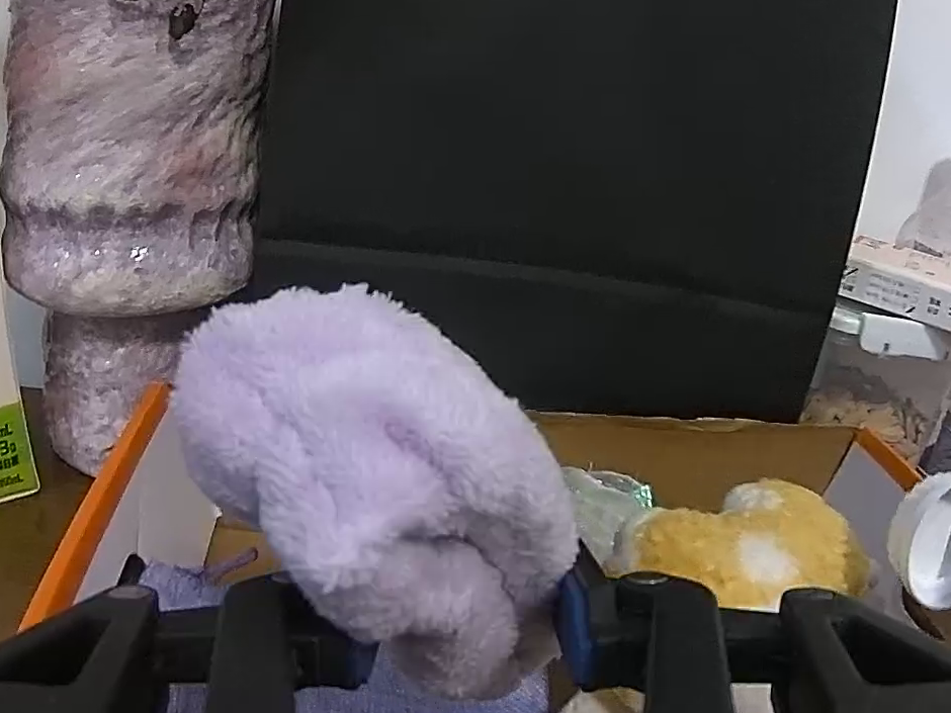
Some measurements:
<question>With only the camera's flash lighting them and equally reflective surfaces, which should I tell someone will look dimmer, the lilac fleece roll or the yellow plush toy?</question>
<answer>the yellow plush toy</answer>
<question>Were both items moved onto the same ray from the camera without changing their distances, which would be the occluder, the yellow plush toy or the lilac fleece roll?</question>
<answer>the lilac fleece roll</answer>
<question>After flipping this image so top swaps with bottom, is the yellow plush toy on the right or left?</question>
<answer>right</answer>
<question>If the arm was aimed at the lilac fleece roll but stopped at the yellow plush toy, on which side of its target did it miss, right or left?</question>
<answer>right</answer>
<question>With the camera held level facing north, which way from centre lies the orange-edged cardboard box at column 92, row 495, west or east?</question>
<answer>west</answer>
